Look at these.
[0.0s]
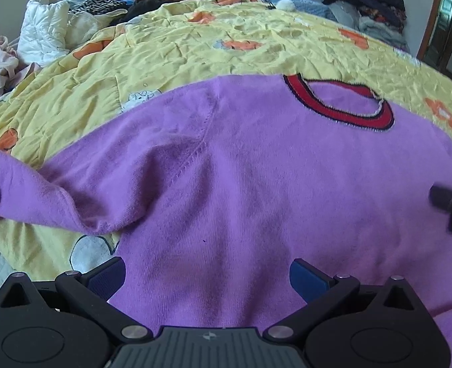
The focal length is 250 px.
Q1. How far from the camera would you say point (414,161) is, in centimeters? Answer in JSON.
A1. {"value_cm": 24.5}

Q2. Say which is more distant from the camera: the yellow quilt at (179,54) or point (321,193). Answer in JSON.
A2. {"value": "yellow quilt at (179,54)"}

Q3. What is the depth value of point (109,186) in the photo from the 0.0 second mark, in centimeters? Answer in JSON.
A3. {"value_cm": 20.4}

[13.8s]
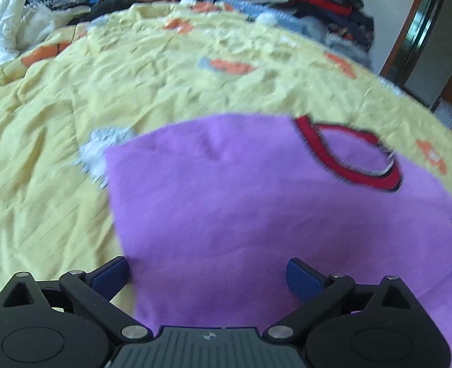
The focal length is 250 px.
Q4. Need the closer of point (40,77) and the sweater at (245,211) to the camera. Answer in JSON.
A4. {"value": "sweater at (245,211)"}

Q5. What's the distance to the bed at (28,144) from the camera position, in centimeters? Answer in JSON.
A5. {"value_cm": 17.5}

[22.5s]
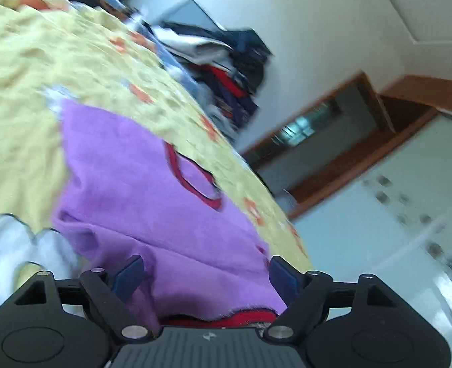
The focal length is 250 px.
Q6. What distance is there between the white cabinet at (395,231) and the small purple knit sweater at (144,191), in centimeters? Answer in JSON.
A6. {"value_cm": 132.3}

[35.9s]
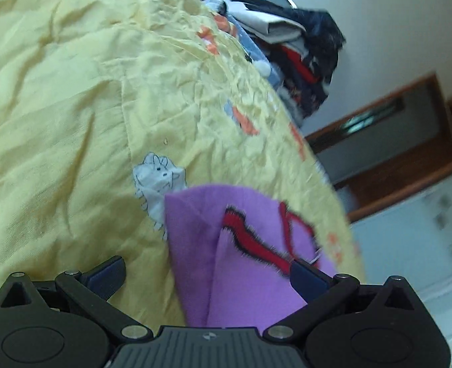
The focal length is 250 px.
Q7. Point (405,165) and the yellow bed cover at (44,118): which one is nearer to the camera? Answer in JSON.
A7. {"value": "yellow bed cover at (44,118)"}

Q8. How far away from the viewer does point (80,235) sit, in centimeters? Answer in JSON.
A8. {"value_cm": 11.8}

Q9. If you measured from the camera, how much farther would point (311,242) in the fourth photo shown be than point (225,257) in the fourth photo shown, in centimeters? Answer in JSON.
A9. {"value_cm": 20.5}

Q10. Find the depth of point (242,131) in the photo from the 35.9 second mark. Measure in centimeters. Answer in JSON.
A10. {"value_cm": 36.0}

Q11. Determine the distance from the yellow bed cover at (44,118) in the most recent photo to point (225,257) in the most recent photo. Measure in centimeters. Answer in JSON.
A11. {"value_cm": 16.9}

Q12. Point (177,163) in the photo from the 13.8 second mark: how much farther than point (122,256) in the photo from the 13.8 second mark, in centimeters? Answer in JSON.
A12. {"value_cm": 6.6}

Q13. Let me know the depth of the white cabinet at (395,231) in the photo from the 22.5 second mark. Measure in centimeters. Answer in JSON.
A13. {"value_cm": 110.4}

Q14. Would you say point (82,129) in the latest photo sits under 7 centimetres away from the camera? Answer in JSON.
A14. {"value": false}

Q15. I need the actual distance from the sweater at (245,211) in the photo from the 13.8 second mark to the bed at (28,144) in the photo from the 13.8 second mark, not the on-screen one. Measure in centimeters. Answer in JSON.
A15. {"value_cm": 20.5}

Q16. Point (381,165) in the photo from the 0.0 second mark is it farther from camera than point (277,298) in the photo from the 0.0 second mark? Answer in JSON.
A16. {"value": true}

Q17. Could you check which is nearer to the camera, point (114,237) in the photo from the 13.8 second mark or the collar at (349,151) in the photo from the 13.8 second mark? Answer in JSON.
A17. {"value": "point (114,237) in the photo from the 13.8 second mark"}

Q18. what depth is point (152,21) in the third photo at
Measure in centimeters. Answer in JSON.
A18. {"value_cm": 220.7}

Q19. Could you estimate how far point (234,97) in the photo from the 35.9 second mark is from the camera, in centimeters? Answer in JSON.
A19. {"value_cm": 40.4}

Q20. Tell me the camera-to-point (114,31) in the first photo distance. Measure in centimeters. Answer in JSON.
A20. {"value_cm": 48.4}

